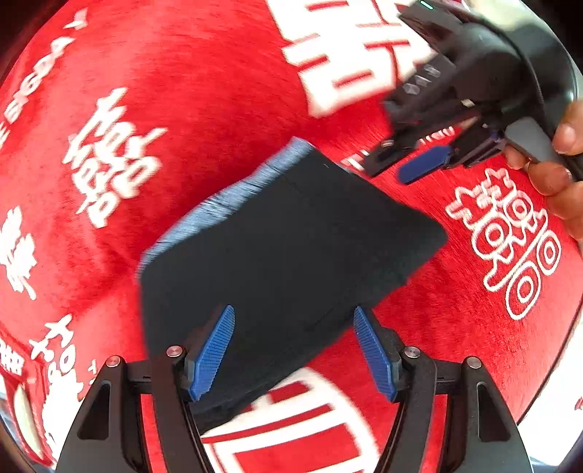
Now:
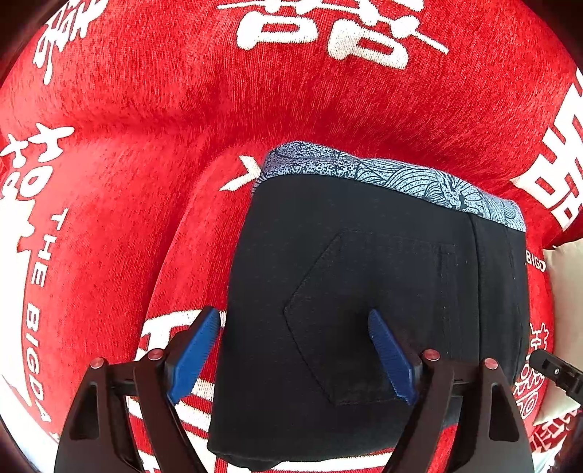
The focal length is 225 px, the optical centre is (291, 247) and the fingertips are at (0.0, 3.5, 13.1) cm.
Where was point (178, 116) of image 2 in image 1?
[113, 274]
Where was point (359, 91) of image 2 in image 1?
[160, 195]
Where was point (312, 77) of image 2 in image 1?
[137, 212]
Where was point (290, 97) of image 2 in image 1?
[141, 227]
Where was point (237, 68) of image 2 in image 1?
[109, 236]
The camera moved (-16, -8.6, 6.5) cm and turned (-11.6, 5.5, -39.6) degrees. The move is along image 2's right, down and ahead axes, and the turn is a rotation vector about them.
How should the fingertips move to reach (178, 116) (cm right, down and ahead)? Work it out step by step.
Same point in image 1: (113, 274)
Lens distortion: too large to triangulate
Depth ~ 19.6 cm
Right of the camera ~ -12.6 cm
Down from the camera ~ -14.6 cm
Offset = (right, down, depth) - fingertips = (-12.6, -14.6, 19.6) - (0.0, 3.5, 13.1) = (-12.6, -18.1, 6.5) cm
Between the fingers? no
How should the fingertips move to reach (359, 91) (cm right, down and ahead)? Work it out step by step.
Same point in image 1: (160, 195)
Lens distortion: too large to triangulate
Depth ~ 15.6 cm
Right of the camera ~ 6.0 cm
Down from the camera ~ -13.9 cm
Offset = (right, down, depth) - fingertips = (6.0, -13.9, 15.6) - (0.0, 3.5, 13.1) = (6.0, -17.4, 2.5) cm
Between the fingers? no
